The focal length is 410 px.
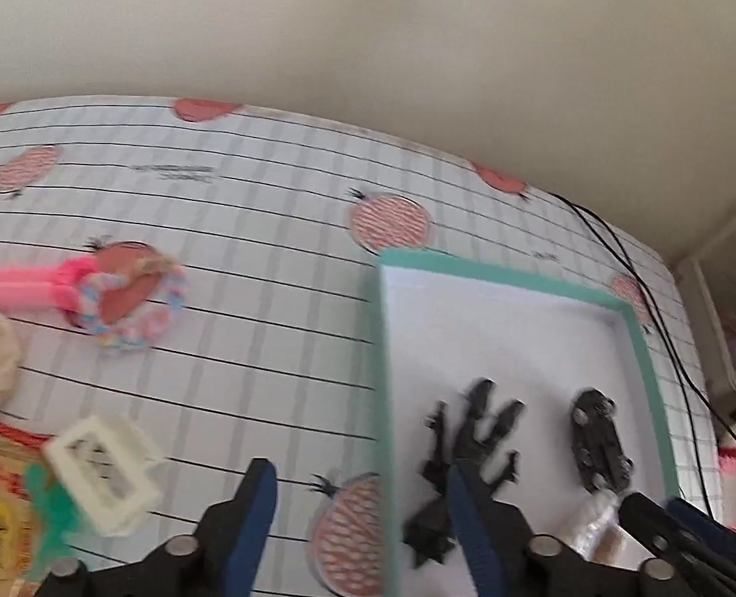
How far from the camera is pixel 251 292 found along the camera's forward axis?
23.5cm

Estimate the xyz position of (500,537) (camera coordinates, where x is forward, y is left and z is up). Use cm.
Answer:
(7.7, -3.1, -5.3)

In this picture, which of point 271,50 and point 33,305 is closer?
point 33,305

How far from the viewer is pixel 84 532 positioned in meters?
0.137

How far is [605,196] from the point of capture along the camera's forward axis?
1.436ft

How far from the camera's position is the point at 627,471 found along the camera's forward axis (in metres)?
0.206

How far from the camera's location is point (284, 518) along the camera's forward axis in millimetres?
172

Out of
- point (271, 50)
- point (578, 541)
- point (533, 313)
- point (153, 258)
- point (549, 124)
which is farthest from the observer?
point (549, 124)

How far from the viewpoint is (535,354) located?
26.4 centimetres

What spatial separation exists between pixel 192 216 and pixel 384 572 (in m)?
0.247

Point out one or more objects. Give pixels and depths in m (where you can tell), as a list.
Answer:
- upside-down black toy car (599, 446): 0.211 m
- white hair clip (106, 473): 0.155 m
- bracelet (96, 294)

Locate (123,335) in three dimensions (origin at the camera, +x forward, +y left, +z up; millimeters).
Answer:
(185, 128, -15)

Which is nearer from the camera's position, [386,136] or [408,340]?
[408,340]

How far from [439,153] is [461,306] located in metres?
0.176

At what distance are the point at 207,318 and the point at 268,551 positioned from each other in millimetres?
130

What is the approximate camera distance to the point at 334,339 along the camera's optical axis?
0.233 metres

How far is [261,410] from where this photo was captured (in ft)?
0.652

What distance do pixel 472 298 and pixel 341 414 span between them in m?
0.124
